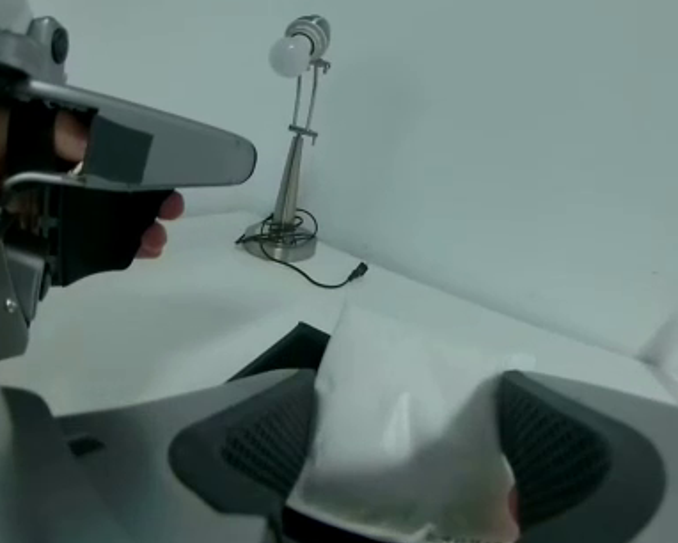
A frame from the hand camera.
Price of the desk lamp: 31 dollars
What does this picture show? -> It shows a gripper holding a white item above a white surface, with a silver desk lamp in the background and a second, hand-held gripper on the left.
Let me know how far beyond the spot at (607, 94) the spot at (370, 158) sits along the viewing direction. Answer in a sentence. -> The distance from the camera to the spot at (370, 158) exceeds that to the spot at (607, 94) by 30.6 centimeters.
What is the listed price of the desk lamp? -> The desk lamp is listed at 31 dollars.
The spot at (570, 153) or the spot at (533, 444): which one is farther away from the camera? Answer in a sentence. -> Of the spot at (570, 153) and the spot at (533, 444), the one sitting further away is the spot at (570, 153).
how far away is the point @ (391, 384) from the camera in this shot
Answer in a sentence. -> Looking through the camera, the point @ (391, 384) is about 9.3 centimeters away.
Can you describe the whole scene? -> A gripper with dark, textured pads holds a soft-looking white item over a white surface, with something black partly visible behind it. A metal desk lamp with a bare bulb stands near a pale wall, its black cord wound around the base and its plug end lying loose. On the left, a hand is partly visible behind another grey and black gripper device.
